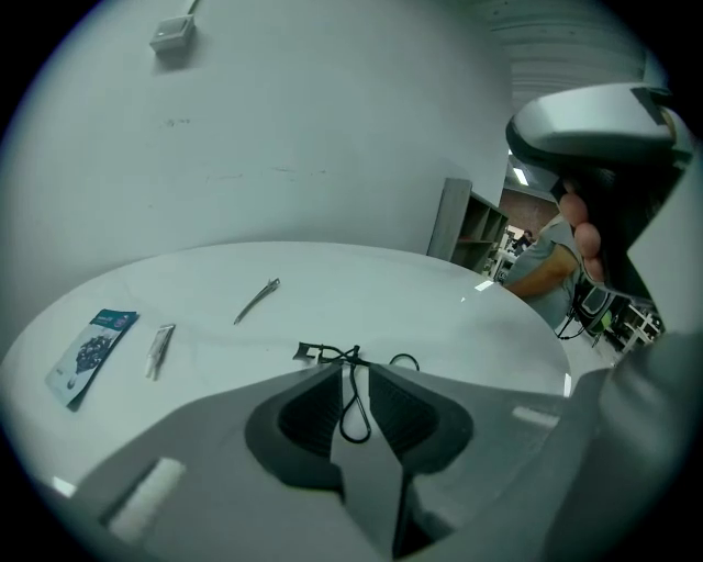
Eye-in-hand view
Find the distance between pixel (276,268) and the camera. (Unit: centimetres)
Estimated at 23.1 centimetres.

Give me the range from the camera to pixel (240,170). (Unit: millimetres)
Pixel (240,170) sits about 301 millimetres away.

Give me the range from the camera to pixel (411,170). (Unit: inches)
20.9 inches, roughly.

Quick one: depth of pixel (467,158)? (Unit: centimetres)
Somewhere near 64.6 centimetres.

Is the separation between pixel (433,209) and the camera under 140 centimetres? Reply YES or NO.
YES

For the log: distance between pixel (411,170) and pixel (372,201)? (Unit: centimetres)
That's roughly 20.8 centimetres.

